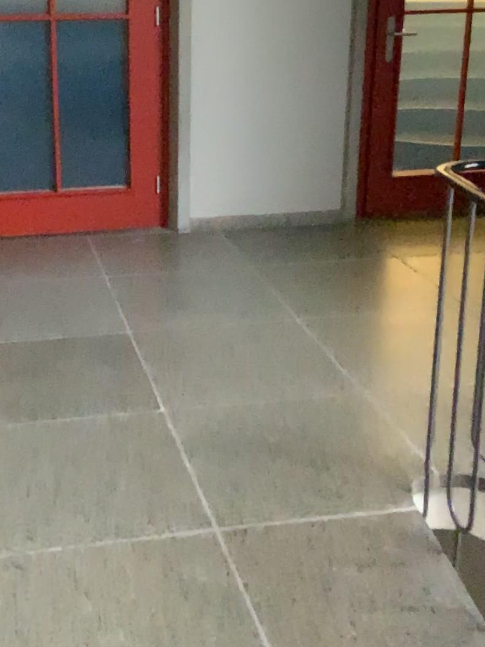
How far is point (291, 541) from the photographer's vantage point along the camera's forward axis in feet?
8.32

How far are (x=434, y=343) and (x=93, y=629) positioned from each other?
1.03m

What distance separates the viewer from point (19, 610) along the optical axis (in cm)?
222

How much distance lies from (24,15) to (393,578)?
327 cm

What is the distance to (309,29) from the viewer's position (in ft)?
16.0

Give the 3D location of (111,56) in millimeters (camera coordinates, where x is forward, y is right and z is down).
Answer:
(4765, -656, -1342)

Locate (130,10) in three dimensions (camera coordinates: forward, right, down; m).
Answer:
(4.63, -0.55, -1.54)

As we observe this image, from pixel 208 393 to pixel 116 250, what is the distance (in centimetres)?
157

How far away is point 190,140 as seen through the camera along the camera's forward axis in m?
4.85

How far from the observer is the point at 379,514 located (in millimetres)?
2669

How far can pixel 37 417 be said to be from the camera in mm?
3098

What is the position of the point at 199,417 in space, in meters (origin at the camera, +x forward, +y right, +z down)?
(3.15, -0.14, 0.30)

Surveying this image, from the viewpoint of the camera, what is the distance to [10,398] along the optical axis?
3.21 metres

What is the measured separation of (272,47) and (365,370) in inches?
81.7

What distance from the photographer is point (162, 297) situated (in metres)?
4.13

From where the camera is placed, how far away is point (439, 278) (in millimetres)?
2663
